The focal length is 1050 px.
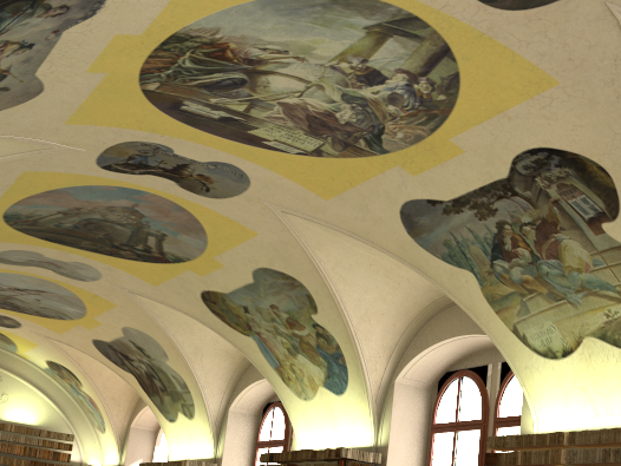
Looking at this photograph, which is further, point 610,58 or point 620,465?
point 620,465

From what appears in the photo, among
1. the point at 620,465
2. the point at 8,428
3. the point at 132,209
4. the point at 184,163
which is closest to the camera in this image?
the point at 620,465

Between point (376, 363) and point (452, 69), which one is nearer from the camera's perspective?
point (452, 69)

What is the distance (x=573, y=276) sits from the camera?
47.4 feet

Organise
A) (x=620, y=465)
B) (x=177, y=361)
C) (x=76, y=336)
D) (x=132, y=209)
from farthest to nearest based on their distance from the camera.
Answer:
(x=76, y=336) > (x=177, y=361) > (x=132, y=209) > (x=620, y=465)

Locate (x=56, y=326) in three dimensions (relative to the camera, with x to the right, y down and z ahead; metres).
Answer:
(-7.18, 2.63, 29.27)

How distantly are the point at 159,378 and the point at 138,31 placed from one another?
57.4 feet

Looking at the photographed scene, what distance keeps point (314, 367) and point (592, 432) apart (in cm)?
833

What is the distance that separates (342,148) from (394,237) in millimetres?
2258

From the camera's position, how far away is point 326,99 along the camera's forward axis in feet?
44.9

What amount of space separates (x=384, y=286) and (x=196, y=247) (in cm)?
380

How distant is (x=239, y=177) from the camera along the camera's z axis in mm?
16673

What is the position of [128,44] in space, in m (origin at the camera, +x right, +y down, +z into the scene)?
(-2.09, -2.15, 12.16)

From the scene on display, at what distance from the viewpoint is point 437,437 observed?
19879 millimetres

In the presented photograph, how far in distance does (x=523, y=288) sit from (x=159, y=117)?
5.77 meters

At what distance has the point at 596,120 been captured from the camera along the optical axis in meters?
12.2

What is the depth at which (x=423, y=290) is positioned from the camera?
1886 cm

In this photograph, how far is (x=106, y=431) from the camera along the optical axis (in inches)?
1338

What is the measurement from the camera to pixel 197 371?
26210 mm

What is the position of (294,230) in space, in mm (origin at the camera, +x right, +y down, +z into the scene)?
(-274, -33, 17889)

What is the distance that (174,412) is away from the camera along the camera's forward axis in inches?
1123

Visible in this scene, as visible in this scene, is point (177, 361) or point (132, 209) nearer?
point (132, 209)

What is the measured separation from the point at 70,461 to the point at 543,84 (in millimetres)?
26399
